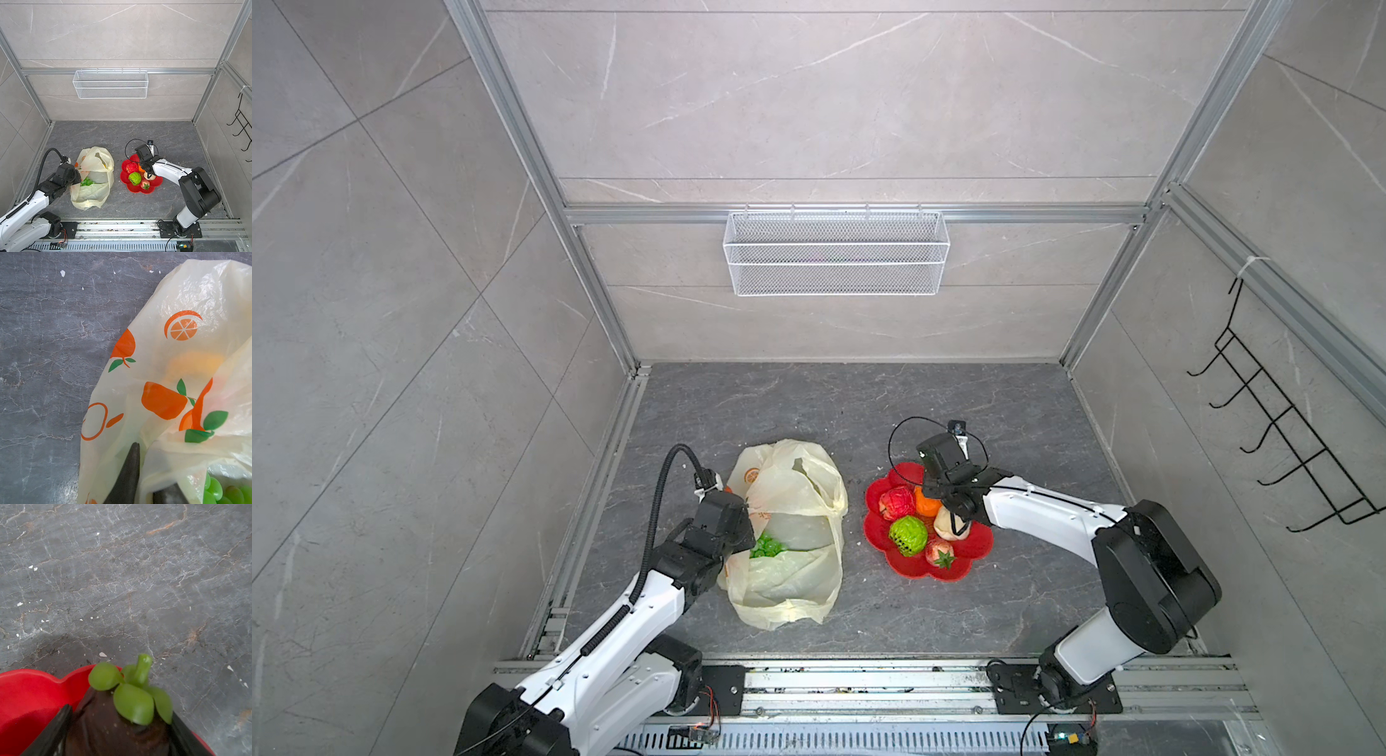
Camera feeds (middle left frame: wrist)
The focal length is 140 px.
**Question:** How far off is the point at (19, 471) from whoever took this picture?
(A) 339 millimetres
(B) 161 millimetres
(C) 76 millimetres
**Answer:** B

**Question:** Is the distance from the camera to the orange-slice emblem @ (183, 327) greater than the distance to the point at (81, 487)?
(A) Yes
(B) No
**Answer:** A

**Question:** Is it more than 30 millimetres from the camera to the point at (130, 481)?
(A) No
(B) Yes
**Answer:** B

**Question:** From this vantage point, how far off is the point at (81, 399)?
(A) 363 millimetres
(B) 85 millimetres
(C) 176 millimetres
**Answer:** C

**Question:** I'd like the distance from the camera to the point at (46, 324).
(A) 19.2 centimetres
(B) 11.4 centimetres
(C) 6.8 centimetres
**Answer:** A

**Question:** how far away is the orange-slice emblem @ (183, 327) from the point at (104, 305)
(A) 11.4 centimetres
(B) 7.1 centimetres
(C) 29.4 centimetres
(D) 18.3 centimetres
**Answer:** A

